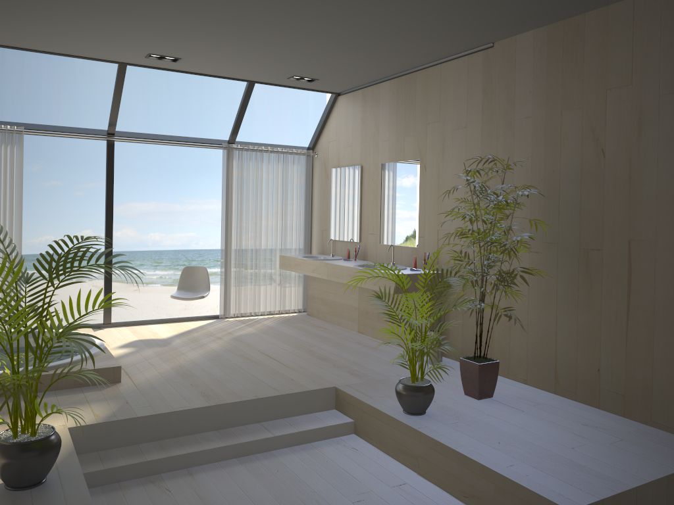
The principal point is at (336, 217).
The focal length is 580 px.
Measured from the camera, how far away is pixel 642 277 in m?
3.73

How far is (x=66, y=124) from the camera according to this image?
50.8 feet

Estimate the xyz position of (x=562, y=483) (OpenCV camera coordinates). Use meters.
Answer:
(1.10, 1.30, 2.85)

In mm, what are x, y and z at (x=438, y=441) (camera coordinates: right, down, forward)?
(583, 1293, 3361)

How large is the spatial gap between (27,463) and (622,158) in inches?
150

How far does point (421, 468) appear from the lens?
3.49 metres

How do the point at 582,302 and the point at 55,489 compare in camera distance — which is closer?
the point at 55,489

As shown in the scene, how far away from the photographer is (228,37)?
486cm

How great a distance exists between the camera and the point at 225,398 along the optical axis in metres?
4.04

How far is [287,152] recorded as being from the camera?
7.30 metres

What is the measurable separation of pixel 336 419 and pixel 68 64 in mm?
14484

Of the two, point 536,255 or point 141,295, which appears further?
point 141,295

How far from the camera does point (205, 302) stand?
17.0 m

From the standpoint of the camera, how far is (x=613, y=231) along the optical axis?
154 inches

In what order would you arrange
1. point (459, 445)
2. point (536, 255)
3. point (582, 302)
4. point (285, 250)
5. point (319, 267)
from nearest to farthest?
point (459, 445) → point (582, 302) → point (536, 255) → point (319, 267) → point (285, 250)

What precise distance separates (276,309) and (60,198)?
34.7ft

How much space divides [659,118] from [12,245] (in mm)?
5722

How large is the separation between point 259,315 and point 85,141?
1076cm

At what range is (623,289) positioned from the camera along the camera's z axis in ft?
12.6

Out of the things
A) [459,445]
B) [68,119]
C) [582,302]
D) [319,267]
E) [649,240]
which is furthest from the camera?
[68,119]

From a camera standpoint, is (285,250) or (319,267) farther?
(285,250)

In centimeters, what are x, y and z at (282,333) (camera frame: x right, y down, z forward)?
(-59, 124, 627)

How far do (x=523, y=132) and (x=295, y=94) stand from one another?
13566 mm
